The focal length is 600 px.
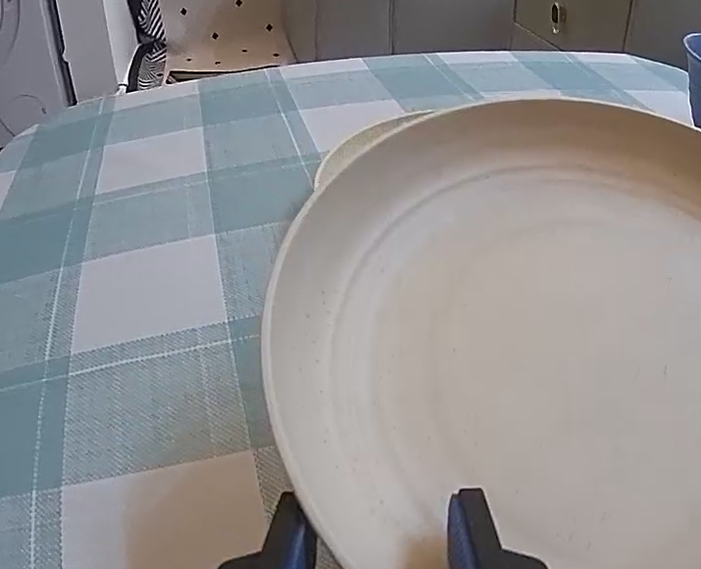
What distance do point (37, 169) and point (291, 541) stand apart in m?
0.403

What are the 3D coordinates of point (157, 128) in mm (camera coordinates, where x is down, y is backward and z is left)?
(-122, -438, 149)

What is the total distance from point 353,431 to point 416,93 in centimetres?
39.0

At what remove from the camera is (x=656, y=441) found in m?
0.139

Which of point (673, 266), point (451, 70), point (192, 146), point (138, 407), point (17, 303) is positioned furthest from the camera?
point (451, 70)

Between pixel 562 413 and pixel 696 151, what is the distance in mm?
114

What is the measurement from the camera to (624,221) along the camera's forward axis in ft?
0.609

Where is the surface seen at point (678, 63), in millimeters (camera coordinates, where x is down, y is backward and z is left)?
(-386, -849, -536)

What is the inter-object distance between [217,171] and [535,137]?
23.4 cm

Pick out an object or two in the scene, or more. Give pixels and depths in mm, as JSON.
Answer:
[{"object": "teal-and-white checked tablecloth", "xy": [77, 329], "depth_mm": 267}, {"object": "large round cream plate", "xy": [597, 378], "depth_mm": 152}]

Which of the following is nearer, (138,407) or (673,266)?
(673,266)

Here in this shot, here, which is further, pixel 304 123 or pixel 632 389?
pixel 304 123

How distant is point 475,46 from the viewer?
139.6cm

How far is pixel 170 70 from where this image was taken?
1830 millimetres

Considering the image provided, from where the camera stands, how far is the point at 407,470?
0.445 feet

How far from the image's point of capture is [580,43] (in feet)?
3.147

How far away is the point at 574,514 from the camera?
0.423 feet

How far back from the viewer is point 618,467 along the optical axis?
0.443 ft
